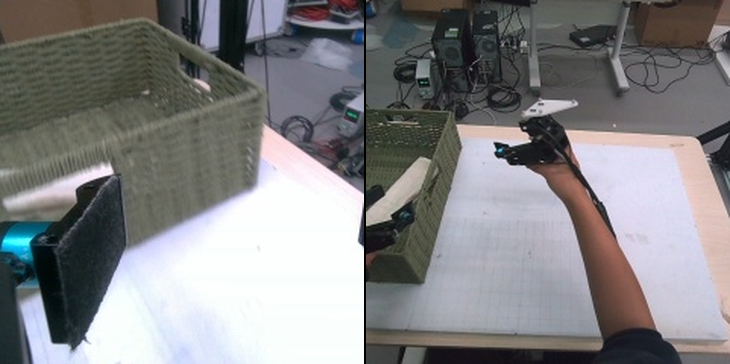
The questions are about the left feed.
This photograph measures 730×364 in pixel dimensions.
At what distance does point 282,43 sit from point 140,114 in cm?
227.6

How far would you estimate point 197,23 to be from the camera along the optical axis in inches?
46.48

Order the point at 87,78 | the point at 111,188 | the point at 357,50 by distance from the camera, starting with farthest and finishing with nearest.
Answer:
1. the point at 357,50
2. the point at 87,78
3. the point at 111,188

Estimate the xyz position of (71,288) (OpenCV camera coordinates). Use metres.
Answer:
(-0.023, 0.023, 0.072)

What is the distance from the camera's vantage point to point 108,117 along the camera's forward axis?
1.610ft

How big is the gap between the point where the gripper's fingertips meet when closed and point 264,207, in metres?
0.25

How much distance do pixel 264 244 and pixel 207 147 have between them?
0.360 ft

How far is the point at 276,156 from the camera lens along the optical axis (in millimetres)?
435

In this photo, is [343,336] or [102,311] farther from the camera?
[102,311]

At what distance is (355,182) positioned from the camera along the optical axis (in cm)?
125.6

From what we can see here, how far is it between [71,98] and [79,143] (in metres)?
0.08

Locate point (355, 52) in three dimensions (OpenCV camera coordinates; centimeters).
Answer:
(122.3, -91.5, 221.6)

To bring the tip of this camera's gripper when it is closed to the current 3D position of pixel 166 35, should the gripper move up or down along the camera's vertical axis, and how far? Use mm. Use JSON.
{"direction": "up", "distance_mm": 194}

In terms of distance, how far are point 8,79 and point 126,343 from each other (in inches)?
13.77

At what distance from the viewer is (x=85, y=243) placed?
79 mm

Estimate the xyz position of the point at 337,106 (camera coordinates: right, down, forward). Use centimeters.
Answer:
(83.0, -40.1, 169.3)

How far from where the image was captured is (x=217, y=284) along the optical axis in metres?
0.29

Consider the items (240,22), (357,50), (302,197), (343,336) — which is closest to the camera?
(343,336)

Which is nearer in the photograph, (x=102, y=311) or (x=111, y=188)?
(x=111, y=188)

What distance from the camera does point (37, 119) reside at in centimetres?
47.2

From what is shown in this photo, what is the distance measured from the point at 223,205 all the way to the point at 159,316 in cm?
13.6

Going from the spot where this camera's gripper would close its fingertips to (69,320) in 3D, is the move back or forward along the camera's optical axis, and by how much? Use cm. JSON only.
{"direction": "back", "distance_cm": 4.1}

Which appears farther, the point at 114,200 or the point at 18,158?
the point at 18,158

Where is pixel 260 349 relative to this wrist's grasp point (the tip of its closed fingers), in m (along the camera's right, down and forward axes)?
(0.041, 0.121, 0.134)

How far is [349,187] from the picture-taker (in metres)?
0.38

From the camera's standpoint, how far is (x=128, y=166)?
10.60 inches

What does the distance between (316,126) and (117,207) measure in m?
1.65
